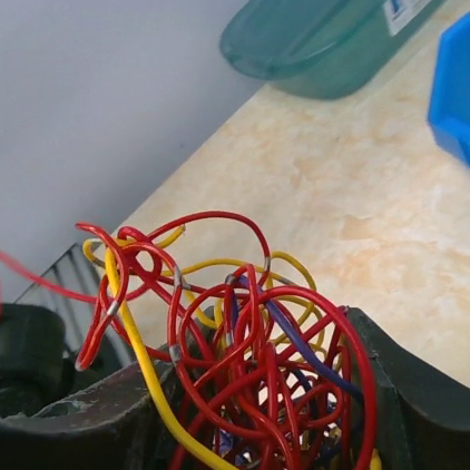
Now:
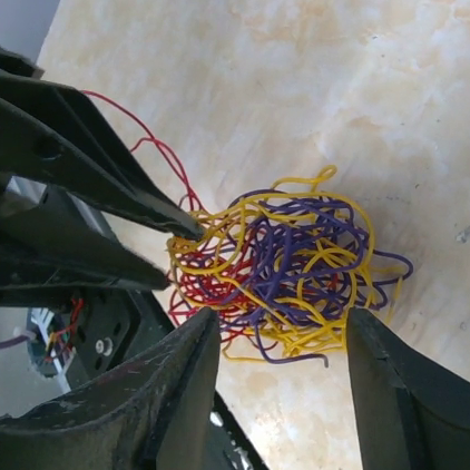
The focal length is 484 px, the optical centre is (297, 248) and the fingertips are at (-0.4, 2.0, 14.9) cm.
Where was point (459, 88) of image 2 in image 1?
[450, 334]
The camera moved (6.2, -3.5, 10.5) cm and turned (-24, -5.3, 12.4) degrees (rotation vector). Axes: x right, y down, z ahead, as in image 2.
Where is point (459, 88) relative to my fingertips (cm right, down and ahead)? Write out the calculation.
Same point in image 1: (450, 334)
Lens distortion: small
With the camera's turn undone = (450, 334) rotated by (24, 5.3, -12.4) degrees = (500, 86)
Shift in x = 500 − 459 = 41 px
Pixels from centre = 500 − 297 = 203 px
Depth = (focal length × move right − pixels from centre × move ahead) / shift = (484 × 6.2 − 203 × 10.5) / 41 = (3000.8 − 2131.5) / 41 = 869.3 / 41 = 21.2 cm
Right of the camera = (x − centre x) × depth / focal length = (459 − 297) × 21.2 / 484 = 7.1 cm
Down from the camera = (y − centre y) × depth / focal length = (88 − 248) × 21.2 / 484 = -7.0 cm
Offset = (right, down, depth) − fingertips = (7.1, -7.0, 21.2) − (-0.4, 2.0, 14.9) = (7.5, -9.0, 6.3) cm
Would closing now pinch that exact spot? no
